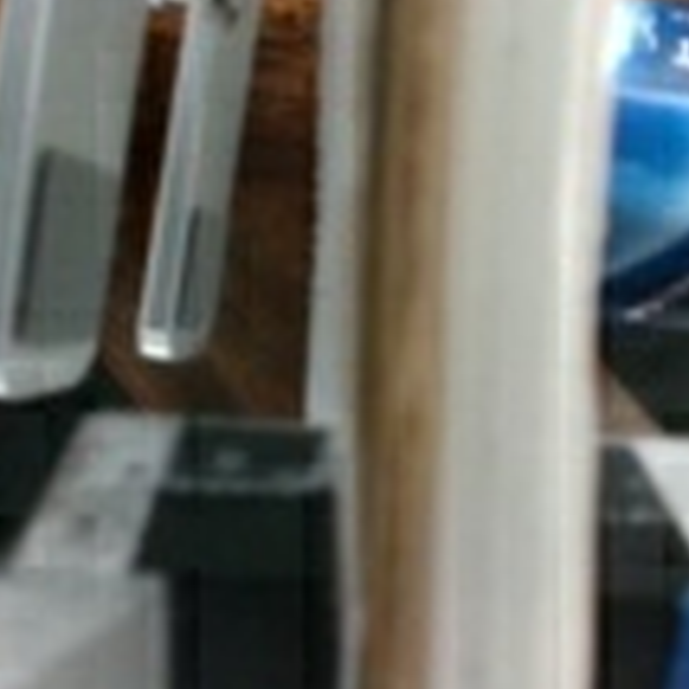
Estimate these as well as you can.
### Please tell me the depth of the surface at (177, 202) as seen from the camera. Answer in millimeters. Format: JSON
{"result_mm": 120}

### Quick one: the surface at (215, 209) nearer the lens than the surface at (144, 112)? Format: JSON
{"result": true}

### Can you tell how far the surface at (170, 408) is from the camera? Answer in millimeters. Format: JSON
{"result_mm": 360}

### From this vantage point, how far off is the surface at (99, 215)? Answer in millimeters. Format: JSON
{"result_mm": 87}

